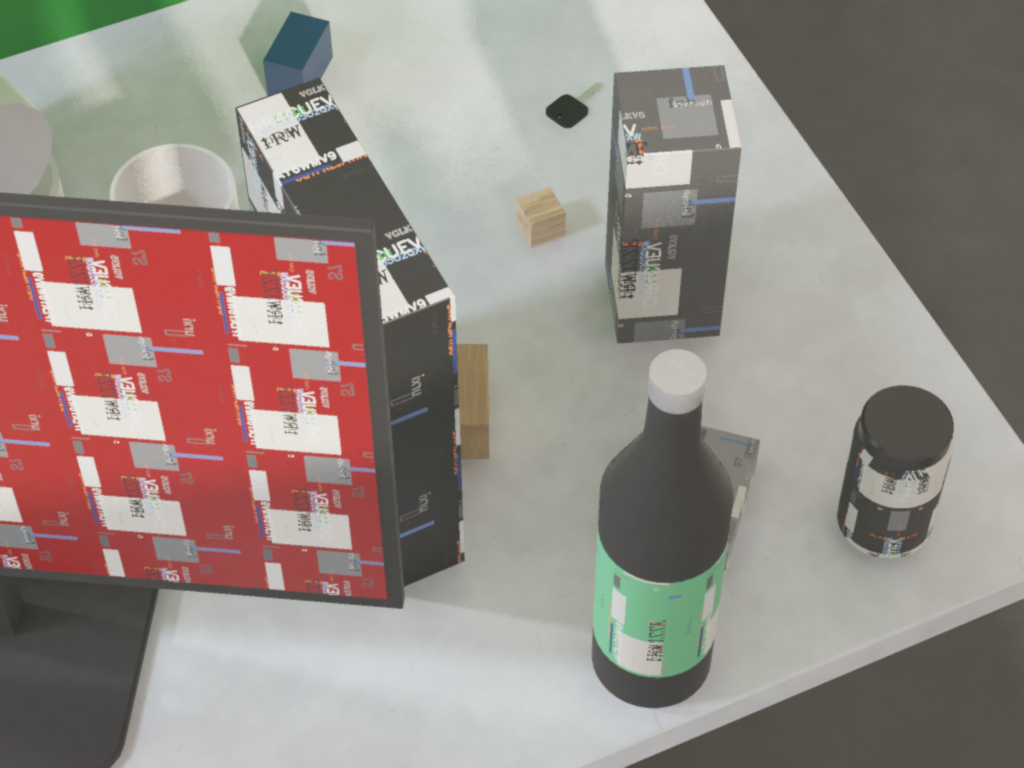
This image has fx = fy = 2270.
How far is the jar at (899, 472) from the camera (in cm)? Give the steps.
Real size ≈ 6.1 cm
Edges: (848, 458), (943, 484)
Size in the image = √((943 − 848)² + (484 − 458)²) = 98 px
Distance from the camera = focal length × real size / size in the image = 2270 × 6.1 / 98 = 141.3 cm
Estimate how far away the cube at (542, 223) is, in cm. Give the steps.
Real size ≈ 3.6 cm
Edges: (532, 193), (549, 240)
Size in the image = √((549 − 532)² + (240 − 193)²) = 50 px
Distance from the camera = focal length × real size / size in the image = 2270 × 3.6 / 50 = 163.4 cm
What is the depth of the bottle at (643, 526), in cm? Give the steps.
Real size ≈ 7.4 cm
Edges: (598, 522), (728, 534)
Size in the image = √((728 − 598)² + (534 − 522)²) = 131 px
Distance from the camera = focal length × real size / size in the image = 2270 × 7.4 / 131 = 128.2 cm
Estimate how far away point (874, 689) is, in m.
2.189
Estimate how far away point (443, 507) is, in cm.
141.4
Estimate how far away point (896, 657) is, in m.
2.210
